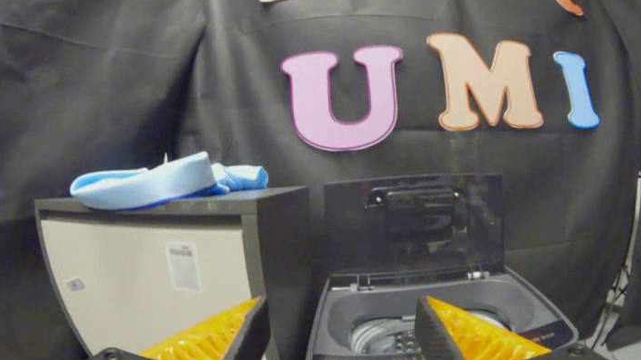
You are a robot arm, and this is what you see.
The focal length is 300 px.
Which of these two is further from the camera: the cabinet at 158,275, the spot at 486,27?
Answer: the spot at 486,27
So how far away from us is the spot at 299,323 in this picture, in cm?
Answer: 36.5 cm
Looking at this photo, what's the depth of the blue clothes at 158,181, in cm?
Answer: 25.5 cm
I want to know how far the cabinet at 158,275 is from the blue clothes at 158,181. (Unit: cm)
Answer: 11.2 cm
Find the depth of the spot at 195,133. (Unit: cm)
Answer: 75.3 cm
I need to know if the spot at 278,82 is closer than 50 cm to the camera. Reply YES or NO.
Answer: NO
